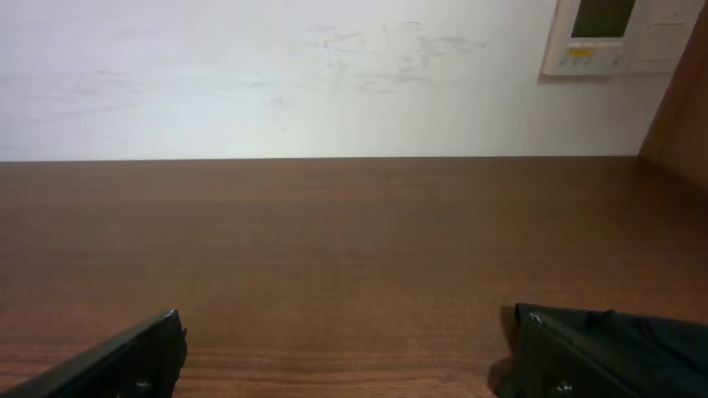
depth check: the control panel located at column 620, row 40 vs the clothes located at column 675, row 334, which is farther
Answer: The control panel
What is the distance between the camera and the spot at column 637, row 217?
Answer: ~45.9 cm
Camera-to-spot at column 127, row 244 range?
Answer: ~40.8 cm
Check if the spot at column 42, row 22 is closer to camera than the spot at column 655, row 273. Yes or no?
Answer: No
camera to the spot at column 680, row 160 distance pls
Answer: ~58.6 cm
